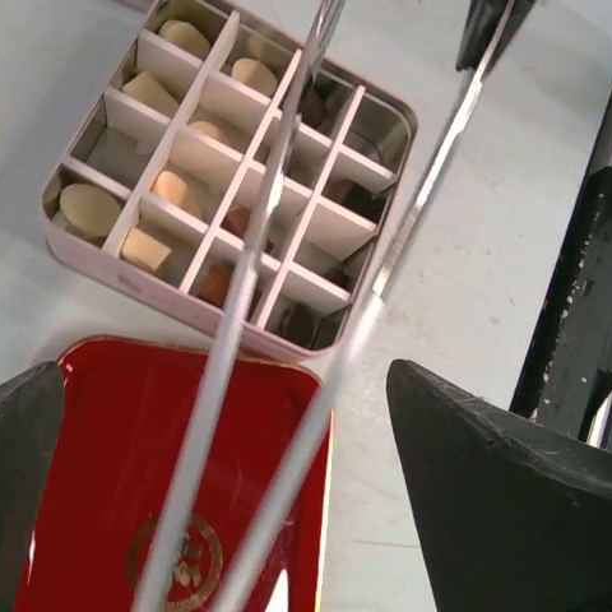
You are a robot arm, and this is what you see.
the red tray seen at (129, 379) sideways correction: left: 6 cm
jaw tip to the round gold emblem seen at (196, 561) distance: 21 cm
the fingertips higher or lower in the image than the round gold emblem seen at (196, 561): higher
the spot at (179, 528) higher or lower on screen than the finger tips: lower
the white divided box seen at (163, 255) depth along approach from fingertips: 14 cm
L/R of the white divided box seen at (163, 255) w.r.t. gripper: left
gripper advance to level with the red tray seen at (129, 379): 9 cm
